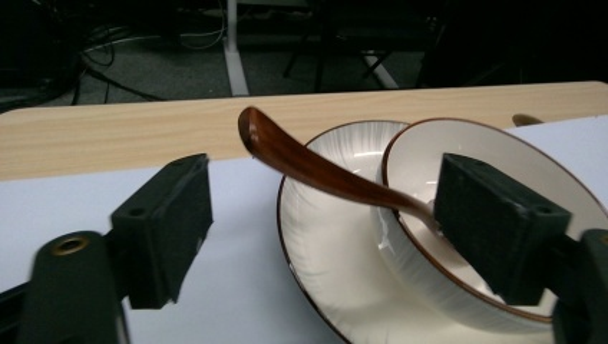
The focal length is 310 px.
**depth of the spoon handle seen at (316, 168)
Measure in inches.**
3.8 in

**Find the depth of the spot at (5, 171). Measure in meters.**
0.224 m

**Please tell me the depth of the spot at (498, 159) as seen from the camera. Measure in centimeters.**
18.3 cm

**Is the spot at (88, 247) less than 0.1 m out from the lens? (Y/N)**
Y

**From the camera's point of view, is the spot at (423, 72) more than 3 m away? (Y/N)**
N

